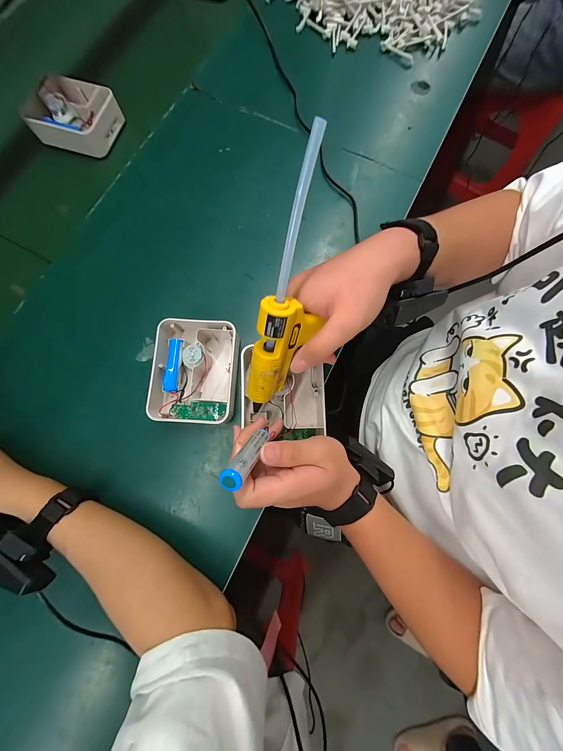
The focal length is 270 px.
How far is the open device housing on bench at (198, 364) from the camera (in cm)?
34.3
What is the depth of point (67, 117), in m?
0.415
